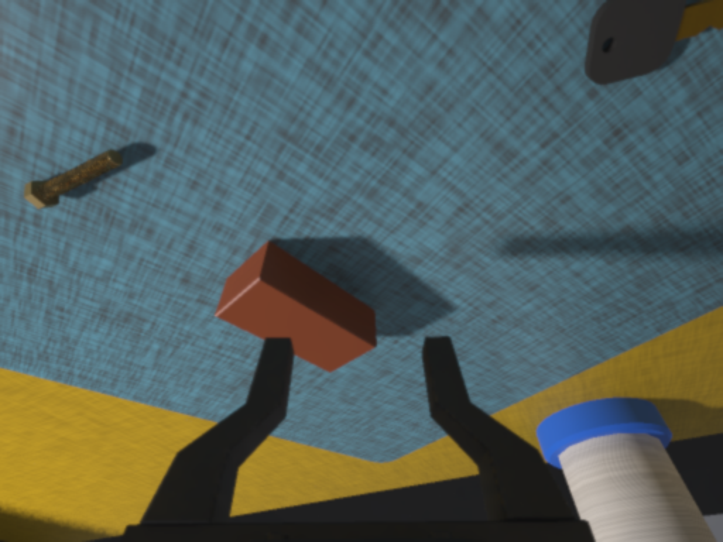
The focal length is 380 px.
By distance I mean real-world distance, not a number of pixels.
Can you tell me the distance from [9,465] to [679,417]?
580mm

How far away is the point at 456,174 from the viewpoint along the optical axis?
14.2 cm

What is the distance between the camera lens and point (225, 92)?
120 millimetres

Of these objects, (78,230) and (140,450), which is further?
(140,450)

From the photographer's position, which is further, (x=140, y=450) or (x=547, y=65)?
(x=140, y=450)

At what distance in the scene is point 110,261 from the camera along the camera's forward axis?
17.0cm

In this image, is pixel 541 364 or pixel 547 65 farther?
pixel 541 364

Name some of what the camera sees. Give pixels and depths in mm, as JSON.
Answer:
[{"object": "bolt", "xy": [69, 179], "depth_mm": 133}, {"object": "block", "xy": [297, 308], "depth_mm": 158}, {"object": "key", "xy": [643, 34], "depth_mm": 108}]

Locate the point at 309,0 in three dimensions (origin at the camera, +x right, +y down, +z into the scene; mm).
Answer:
(-14, -74, 104)

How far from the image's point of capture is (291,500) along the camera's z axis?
0.438m

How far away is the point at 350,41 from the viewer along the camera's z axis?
111mm

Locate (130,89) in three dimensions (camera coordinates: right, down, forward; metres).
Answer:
(-0.073, -0.057, 0.119)

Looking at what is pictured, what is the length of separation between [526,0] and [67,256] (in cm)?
19.9

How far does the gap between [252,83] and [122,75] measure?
0.129 ft

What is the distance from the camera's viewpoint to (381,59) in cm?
11.4

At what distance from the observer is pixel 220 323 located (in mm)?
203

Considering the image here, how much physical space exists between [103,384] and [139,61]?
0.704 ft

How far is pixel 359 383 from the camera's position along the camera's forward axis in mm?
249
